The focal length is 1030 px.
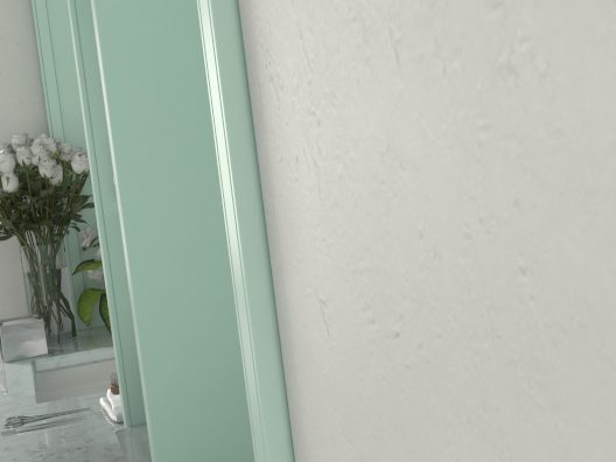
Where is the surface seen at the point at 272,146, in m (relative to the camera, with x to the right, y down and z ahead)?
(-0.02, -0.06, 0.71)

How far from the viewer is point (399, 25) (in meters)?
0.46

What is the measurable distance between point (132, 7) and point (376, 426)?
3.59 feet

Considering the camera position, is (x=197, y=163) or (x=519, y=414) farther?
(x=197, y=163)

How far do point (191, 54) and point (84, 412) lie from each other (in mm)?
1030

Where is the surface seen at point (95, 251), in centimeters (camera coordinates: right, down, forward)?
(-68, 6, 345)

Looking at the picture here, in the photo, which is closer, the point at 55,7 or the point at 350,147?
the point at 350,147

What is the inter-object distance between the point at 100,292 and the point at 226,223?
259 cm

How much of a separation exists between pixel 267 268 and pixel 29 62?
9.35 feet

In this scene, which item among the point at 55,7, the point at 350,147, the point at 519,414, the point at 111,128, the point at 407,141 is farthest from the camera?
the point at 55,7

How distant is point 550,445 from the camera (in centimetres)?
37

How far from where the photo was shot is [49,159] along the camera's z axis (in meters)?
3.09

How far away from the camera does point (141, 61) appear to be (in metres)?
1.54

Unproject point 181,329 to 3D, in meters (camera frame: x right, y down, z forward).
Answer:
(-0.19, 0.15, 1.58)

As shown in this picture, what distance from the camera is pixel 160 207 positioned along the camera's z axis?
1.56 metres

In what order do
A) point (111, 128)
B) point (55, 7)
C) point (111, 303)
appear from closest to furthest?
point (111, 128) < point (111, 303) < point (55, 7)

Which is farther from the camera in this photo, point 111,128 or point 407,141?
point 111,128

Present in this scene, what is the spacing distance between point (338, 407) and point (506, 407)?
246mm

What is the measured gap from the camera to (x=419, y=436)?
51cm

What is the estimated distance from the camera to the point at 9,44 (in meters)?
3.40

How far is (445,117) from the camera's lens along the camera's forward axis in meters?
0.42

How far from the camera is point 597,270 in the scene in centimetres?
32

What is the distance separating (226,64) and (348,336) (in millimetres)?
248
